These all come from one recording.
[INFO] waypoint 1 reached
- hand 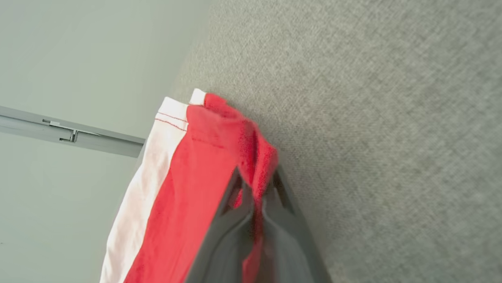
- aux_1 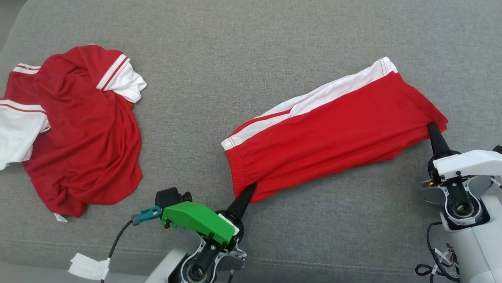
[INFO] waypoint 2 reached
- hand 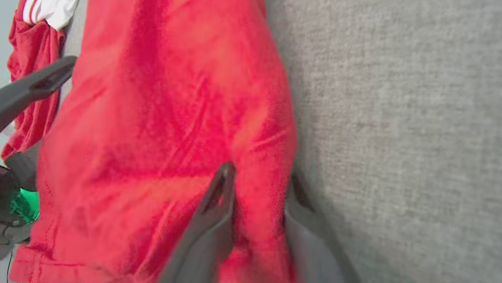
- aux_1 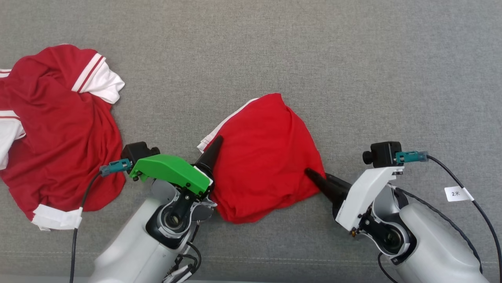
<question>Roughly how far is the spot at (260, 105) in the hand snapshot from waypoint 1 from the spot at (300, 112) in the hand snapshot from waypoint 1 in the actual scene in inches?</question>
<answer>About 1.1 inches apart.</answer>
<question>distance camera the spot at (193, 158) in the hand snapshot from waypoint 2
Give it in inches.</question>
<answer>The spot at (193, 158) in the hand snapshot from waypoint 2 sits about 3.9 inches away.</answer>
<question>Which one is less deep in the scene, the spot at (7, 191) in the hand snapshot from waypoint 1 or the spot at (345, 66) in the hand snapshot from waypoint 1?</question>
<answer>The spot at (345, 66) in the hand snapshot from waypoint 1, by the look of it.</answer>
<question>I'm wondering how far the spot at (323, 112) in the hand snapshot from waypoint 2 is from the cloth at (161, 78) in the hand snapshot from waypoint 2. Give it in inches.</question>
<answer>Approximately 2.1 inches.</answer>
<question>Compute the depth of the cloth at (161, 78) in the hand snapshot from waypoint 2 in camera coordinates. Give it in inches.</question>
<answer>Its depth is about 3.9 inches.</answer>
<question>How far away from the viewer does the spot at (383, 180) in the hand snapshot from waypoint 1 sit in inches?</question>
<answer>The camera is 3.4 inches from the spot at (383, 180) in the hand snapshot from waypoint 1.</answer>
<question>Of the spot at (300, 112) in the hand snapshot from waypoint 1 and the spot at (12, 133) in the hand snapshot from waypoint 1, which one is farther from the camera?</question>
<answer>The spot at (12, 133) in the hand snapshot from waypoint 1 sits farther back.</answer>
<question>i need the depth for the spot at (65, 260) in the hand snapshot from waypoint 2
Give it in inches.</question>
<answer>The depth is 5.2 inches.</answer>
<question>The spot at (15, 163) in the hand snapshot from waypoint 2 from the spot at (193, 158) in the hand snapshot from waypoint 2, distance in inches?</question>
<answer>It's about 6.4 inches.</answer>
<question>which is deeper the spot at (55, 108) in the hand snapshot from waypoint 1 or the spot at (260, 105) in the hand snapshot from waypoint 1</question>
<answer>The spot at (55, 108) in the hand snapshot from waypoint 1 is farther.</answer>
